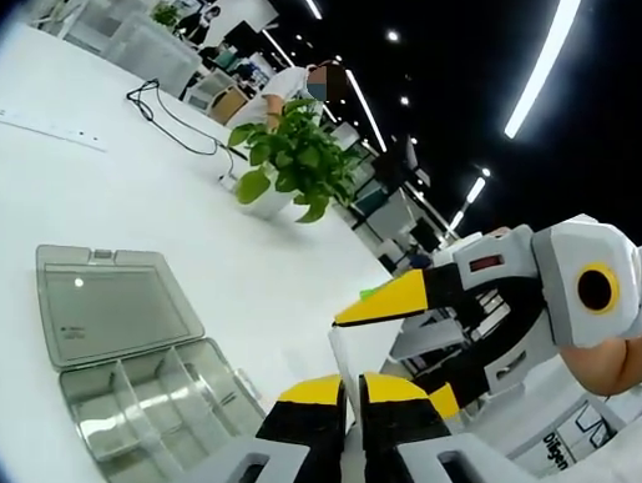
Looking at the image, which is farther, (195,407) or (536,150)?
(536,150)

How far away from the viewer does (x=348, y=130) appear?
17.796ft

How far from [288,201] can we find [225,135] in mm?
560

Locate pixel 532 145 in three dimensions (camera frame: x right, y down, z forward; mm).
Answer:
(2543, -1256, 2286)

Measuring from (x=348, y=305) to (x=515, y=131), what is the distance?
255.0cm

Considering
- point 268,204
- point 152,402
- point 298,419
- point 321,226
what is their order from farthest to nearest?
1. point 321,226
2. point 268,204
3. point 152,402
4. point 298,419

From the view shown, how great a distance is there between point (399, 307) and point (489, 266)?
0.059 metres

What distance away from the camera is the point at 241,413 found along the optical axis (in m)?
0.200

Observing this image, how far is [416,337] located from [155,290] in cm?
138.7

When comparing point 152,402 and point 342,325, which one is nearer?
point 342,325

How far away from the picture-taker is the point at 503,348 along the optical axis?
0.373ft

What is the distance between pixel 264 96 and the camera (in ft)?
4.434

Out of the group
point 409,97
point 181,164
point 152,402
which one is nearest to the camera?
point 152,402

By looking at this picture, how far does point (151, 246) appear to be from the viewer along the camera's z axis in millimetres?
298

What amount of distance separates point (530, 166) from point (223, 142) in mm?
3614

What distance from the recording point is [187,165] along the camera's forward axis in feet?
1.800

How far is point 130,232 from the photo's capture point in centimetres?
27.8

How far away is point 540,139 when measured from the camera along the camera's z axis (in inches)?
82.52

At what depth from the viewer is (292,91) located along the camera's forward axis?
140.5 cm

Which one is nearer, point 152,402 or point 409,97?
point 152,402

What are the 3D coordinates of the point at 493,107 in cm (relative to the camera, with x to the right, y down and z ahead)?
(211.7, -176.8, 250.3)

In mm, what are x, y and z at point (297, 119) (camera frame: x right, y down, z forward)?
(-66, -310, 615)

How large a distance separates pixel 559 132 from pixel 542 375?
249.6cm
